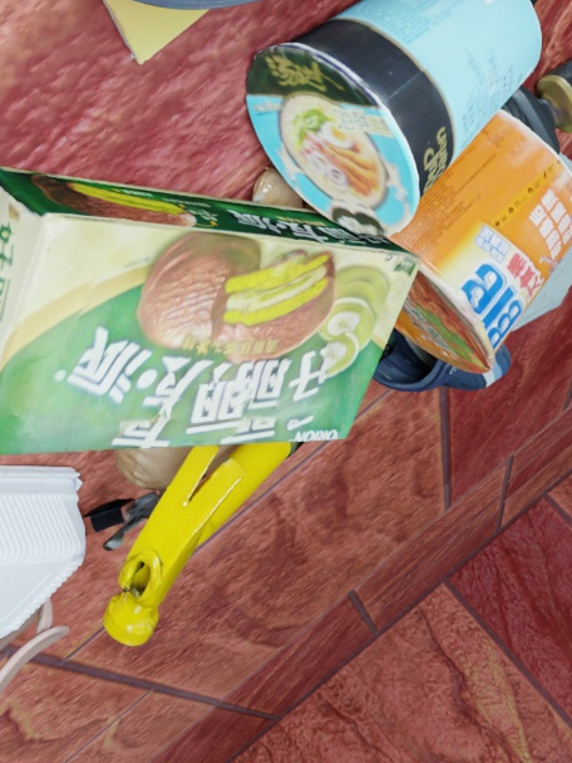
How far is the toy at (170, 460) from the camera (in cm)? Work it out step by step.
Edges: (290, 187), (135, 486)
Real size ≈ 20.3 cm
Size in pixels = √((290 - 135)² + (486 - 187)²) = 337 px
Focal length ≈ 1150 px
Depth = focal length · real size / size in pixels = 1150 · 20.3 / 337 = 69.3 cm
